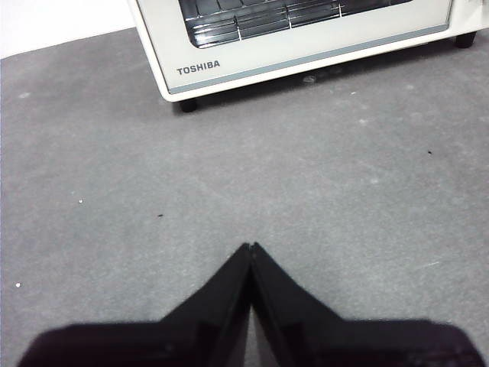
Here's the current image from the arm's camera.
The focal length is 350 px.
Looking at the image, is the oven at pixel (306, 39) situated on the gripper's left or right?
right
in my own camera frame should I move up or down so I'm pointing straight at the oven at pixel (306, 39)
up
